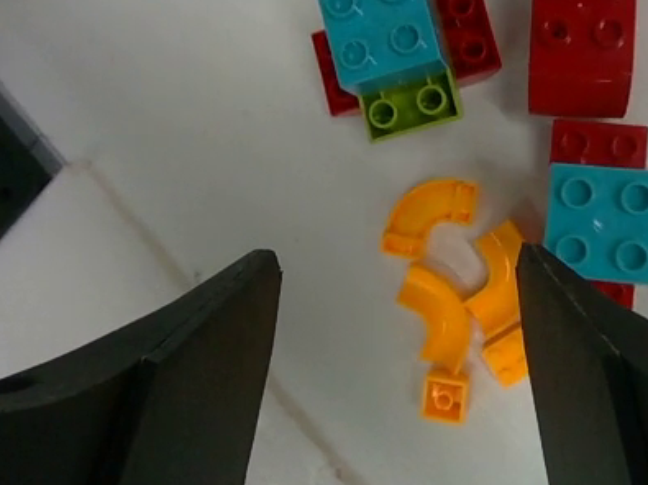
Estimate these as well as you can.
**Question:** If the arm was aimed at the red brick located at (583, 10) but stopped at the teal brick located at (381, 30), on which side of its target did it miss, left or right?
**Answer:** left

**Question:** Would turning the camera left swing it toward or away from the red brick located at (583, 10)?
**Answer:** away from

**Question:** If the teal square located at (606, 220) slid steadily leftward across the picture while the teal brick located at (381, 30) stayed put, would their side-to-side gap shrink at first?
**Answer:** yes

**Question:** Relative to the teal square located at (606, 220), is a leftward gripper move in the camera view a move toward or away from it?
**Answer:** away from

